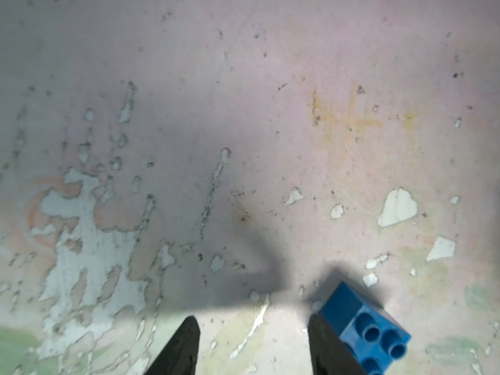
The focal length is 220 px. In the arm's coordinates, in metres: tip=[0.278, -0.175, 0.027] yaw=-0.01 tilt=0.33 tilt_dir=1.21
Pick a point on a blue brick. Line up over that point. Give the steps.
Blue brick: pixel (365, 326)
Spot straight below the gripper: (250, 296)
Error right in the picture ≈ 0.048 m
Error up in the picture ≈ -0.004 m
Picture right, in the arm's axes = (cos(yaw), sin(yaw)) = (cos(-0.01), sin(-0.01)) = (1.000, -0.010)
Picture up, in the arm's axes = (-sin(yaw), cos(yaw)) = (0.010, 1.000)
Move = error right × picture right + error up × picture up = 0.048 × (1.000, -0.010) + (-0.004) × (0.010, 1.000) = (0.048, -0.004) m
Goal = tip + move = (0.278, -0.175) + (0.048, -0.004) = (0.326, -0.179) m
Distance to move = √(0.048² + (-0.004)²) = 0.048 m
Lined up already (within 0.02 m)? 0.048 ≥ 0.02, so no
